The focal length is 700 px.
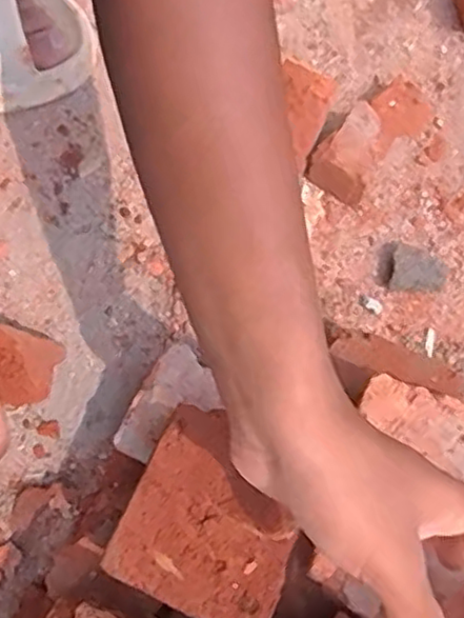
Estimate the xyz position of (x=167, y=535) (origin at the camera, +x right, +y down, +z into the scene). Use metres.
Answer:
(-0.038, 0.134, 0.401)

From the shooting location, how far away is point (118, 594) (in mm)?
432

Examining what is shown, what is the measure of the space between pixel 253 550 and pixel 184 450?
2.84 inches

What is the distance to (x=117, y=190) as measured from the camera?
592mm

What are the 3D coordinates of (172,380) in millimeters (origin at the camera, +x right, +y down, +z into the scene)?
(-41, 51, 477)

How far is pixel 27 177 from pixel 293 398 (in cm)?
40.4

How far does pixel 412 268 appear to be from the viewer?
0.561 m

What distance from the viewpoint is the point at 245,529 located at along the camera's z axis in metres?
0.405

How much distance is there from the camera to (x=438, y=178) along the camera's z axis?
609mm

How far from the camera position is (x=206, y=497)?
1.336 feet

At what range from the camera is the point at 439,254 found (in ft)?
1.928

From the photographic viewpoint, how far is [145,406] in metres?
0.469

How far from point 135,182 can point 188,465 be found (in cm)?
27.8

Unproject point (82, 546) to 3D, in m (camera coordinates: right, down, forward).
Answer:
(-0.097, 0.156, 0.443)

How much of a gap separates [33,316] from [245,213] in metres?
0.315

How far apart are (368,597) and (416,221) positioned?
323 mm

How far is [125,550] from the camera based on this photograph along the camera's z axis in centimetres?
39.6
